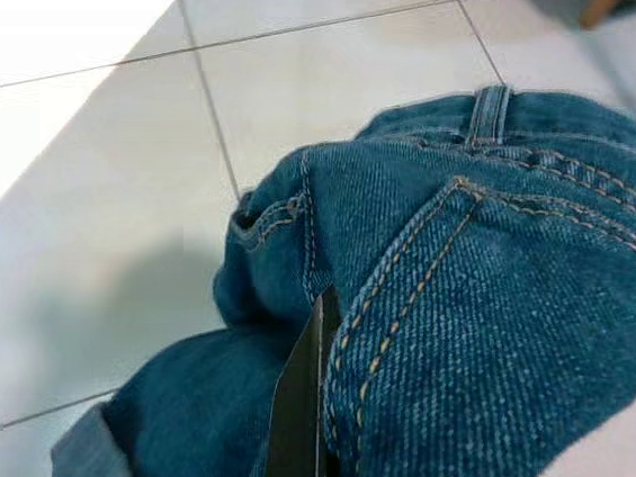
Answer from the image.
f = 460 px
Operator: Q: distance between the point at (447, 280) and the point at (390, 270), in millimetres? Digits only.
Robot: 10
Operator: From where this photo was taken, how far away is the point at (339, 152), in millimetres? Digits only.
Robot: 120
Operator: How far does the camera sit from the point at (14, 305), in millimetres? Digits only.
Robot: 709
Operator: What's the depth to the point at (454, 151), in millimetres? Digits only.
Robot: 122
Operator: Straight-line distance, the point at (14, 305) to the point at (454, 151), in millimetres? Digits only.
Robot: 781
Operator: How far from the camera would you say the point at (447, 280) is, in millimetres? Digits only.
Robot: 77
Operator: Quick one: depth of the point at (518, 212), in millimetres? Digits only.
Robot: 91
